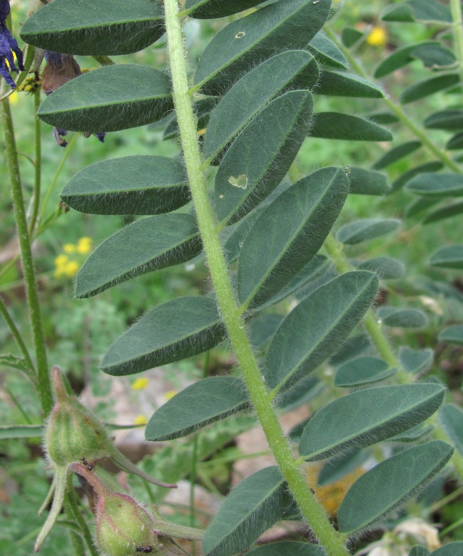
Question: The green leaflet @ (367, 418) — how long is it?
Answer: 1.0 inches

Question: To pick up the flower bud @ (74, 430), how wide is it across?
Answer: 0.4 inches

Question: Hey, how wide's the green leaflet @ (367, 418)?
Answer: 0.4 inches

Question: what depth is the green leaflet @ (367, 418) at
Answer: 5.7 inches

